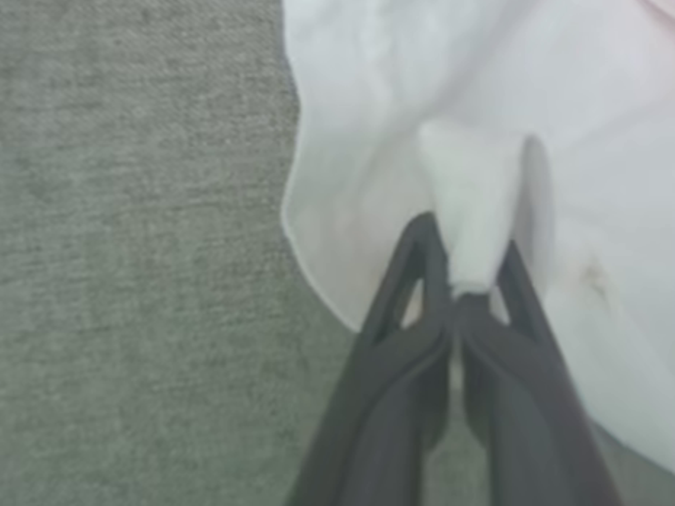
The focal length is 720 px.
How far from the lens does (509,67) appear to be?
0.416 feet

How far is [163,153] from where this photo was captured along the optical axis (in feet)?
0.42

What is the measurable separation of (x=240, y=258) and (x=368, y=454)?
0.218ft

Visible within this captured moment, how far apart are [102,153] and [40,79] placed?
17 millimetres

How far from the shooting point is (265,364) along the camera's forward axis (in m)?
0.13

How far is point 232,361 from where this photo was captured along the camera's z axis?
0.13 meters

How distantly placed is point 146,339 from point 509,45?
0.268ft

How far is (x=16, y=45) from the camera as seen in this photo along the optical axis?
0.13m

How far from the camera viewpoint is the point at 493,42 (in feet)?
0.41

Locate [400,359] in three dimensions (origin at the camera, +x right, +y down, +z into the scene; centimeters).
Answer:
(0.7, 1.1, 7.7)

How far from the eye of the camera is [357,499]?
0.07m

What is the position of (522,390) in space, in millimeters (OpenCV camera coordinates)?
(18, 14, 70)

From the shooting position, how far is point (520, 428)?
68 millimetres

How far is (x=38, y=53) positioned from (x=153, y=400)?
0.06 m

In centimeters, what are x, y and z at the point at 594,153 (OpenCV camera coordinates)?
(4.7, -1.8, 12.5)

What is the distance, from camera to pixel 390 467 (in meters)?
0.07

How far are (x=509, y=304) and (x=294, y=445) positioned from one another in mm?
59
